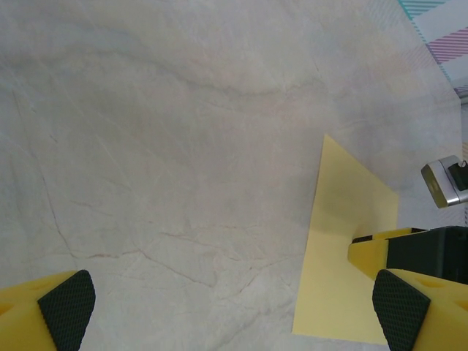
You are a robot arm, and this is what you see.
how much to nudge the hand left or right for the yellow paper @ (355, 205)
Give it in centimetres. 14.5 right
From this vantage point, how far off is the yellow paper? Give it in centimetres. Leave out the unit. 33.3
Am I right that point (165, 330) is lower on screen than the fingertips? yes
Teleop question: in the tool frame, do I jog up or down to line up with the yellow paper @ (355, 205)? down
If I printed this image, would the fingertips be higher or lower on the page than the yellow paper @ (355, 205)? lower
